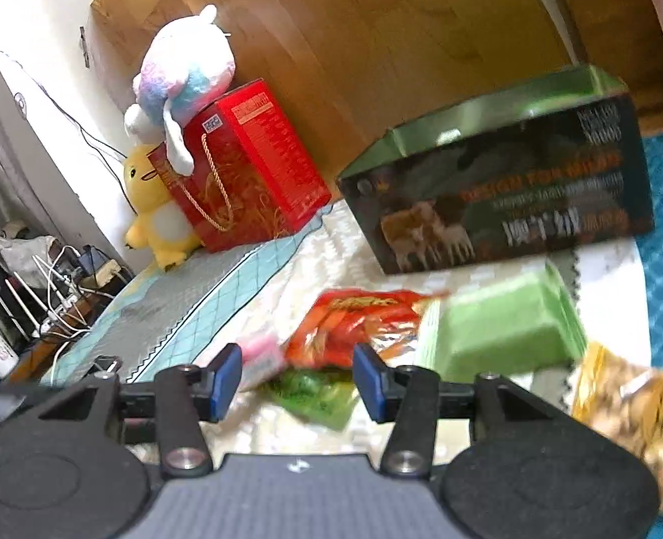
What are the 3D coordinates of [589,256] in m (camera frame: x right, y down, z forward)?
(0.140, -0.006, 0.165)

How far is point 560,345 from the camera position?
131mm

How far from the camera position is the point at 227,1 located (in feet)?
1.191

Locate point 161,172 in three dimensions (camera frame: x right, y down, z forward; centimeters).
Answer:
(-24.9, -14.3, 49.5)

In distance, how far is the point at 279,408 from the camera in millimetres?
201

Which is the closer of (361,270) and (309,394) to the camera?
(309,394)

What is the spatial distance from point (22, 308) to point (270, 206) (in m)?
0.602

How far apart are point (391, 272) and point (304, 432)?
12.7 cm

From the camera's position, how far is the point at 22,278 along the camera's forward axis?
0.597 meters

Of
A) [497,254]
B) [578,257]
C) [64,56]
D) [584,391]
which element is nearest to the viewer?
[584,391]

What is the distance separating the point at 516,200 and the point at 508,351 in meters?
0.088

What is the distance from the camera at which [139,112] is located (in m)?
0.421

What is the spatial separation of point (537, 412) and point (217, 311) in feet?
1.071

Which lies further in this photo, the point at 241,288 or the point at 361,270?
the point at 241,288

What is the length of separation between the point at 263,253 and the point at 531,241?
31.3 cm

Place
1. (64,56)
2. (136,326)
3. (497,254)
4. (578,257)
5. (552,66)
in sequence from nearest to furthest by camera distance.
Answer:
(578,257)
(497,254)
(552,66)
(136,326)
(64,56)

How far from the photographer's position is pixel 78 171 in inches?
25.74

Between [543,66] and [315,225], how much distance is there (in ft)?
1.005

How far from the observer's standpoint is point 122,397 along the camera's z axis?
0.255 feet

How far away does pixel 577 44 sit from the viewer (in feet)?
0.707

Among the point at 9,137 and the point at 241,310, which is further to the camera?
the point at 9,137

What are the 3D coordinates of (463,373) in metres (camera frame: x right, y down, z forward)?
(0.059, 0.045, 0.152)

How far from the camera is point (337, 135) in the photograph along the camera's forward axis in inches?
17.29
